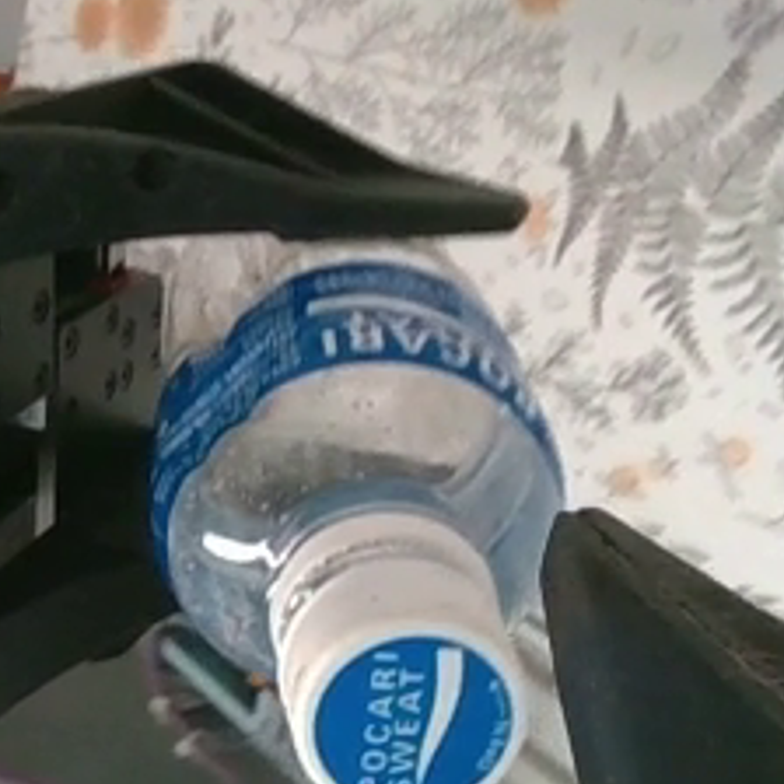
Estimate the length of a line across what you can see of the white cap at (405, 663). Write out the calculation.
True size ≈ 2.9 cm
Edge pixels: (281, 699), (507, 634)
Apparent size = √((507 - 281)² + (699 - 634)²) = 235 px
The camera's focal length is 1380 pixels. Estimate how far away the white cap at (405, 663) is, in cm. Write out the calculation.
Distance = focal length × true size / apparent size = 1380 × 2.9 / 235 = 17.0 cm
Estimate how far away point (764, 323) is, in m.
0.422
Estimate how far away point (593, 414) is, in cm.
47.1
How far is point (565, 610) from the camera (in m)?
0.138
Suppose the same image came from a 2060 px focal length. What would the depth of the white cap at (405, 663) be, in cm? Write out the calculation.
Distance = focal length × true size / apparent size = 2060 × 2.9 / 235 = 25.4 cm
